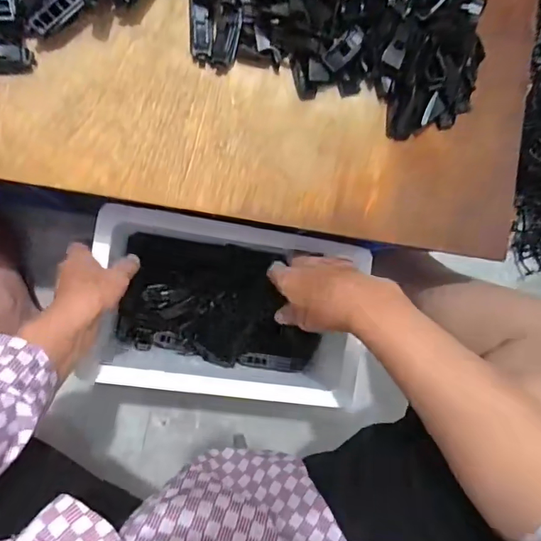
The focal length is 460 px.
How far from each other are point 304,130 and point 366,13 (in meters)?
0.106

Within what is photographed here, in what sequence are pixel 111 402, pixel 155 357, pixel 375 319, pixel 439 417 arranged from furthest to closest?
pixel 111 402
pixel 155 357
pixel 375 319
pixel 439 417

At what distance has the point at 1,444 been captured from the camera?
30.7 centimetres

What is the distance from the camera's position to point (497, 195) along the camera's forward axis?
1.386 ft

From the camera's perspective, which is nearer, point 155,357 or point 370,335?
point 370,335

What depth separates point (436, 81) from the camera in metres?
0.392

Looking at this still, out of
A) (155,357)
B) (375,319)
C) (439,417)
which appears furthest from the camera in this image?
(155,357)

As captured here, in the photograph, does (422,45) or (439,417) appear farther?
(422,45)

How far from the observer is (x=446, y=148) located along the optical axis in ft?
1.379

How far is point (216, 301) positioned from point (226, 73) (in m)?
0.292

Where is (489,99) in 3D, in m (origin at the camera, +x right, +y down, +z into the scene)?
(0.201, -0.157, 0.422)

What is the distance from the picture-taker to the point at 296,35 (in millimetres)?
383

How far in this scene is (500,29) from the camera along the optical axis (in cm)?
43.0

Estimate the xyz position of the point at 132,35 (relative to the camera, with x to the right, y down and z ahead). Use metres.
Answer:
(-0.113, -0.193, 0.376)

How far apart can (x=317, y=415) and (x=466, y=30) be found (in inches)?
21.57

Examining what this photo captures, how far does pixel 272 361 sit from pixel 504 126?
1.214ft

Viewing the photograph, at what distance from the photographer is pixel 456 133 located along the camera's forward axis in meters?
0.421

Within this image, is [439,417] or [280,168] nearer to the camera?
[439,417]

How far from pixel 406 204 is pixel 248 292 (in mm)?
252

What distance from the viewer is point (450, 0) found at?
0.396m

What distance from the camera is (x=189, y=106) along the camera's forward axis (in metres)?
0.386

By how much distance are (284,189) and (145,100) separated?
0.448ft

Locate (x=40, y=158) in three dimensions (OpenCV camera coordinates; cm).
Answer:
(-18.3, -8.9, 36.6)
